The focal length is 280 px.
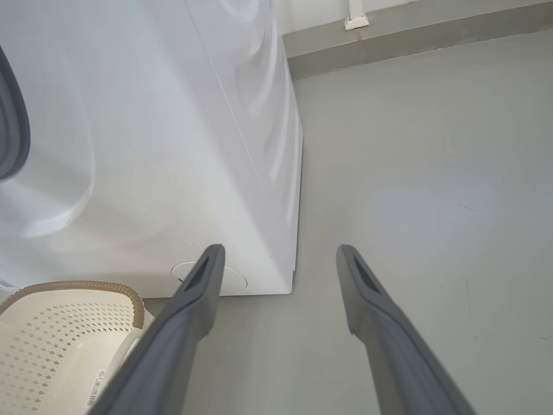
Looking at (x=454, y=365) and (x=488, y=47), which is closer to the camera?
(x=454, y=365)

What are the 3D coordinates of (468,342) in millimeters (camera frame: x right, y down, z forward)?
(231, 163, 340)

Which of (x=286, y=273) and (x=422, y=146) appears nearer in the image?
(x=286, y=273)

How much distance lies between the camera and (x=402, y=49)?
77.3 cm

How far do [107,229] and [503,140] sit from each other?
2.142 ft

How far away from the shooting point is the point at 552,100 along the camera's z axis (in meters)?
0.53

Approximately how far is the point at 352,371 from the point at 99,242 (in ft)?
1.17

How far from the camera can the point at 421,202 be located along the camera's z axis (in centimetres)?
47.8

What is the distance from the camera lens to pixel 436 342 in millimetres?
348

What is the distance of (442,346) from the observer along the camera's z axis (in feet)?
1.13

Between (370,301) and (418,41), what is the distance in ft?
2.96

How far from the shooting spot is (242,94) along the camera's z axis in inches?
11.20

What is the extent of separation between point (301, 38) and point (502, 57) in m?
0.55

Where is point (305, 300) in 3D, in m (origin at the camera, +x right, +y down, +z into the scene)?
(0.043, 0.139, 0.429)

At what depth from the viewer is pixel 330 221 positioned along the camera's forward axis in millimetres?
506

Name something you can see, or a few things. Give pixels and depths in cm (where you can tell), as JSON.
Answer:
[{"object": "white wall", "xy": [311, 8]}, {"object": "big white front-loading washing machine", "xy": [162, 144], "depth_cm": 22.2}, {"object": "smooth grey floor", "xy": [450, 202], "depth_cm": 46.2}]

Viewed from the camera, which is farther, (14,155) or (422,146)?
(422,146)

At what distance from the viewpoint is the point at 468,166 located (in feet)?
1.63
